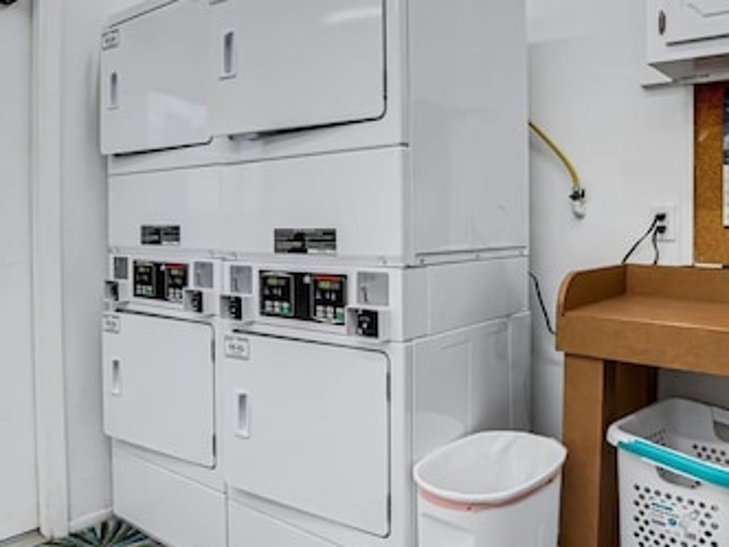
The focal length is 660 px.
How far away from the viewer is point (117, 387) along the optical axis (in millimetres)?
2732

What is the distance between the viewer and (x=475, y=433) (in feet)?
6.96

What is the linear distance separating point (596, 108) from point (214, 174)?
4.75 feet

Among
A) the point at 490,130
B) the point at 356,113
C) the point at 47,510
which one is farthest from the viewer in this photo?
the point at 47,510

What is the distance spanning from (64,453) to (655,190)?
2.52 m

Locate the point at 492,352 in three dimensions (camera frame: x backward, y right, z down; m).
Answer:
(-2.24, 0.42, 0.26)

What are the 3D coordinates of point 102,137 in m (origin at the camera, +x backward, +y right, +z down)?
(-2.70, -1.10, -0.57)

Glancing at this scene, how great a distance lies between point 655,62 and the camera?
2.02 m

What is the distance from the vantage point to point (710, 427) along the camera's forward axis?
2240 mm

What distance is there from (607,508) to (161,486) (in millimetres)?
1634

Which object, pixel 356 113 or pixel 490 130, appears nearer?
pixel 356 113

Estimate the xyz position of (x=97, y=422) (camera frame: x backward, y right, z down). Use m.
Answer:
(-2.87, -1.16, 0.64)

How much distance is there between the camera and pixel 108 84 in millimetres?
2644

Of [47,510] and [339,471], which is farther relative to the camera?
[47,510]

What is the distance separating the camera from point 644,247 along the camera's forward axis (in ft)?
7.97

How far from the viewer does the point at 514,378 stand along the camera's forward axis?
240 centimetres

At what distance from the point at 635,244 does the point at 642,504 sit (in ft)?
3.04

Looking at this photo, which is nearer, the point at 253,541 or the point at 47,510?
the point at 253,541

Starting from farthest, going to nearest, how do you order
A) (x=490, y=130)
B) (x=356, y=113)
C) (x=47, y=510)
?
(x=47, y=510) > (x=490, y=130) > (x=356, y=113)

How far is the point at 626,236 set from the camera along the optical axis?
2.47 metres

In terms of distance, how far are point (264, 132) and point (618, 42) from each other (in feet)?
4.47

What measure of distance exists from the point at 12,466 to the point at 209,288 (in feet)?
3.84

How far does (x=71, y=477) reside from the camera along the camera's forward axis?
2.78 metres
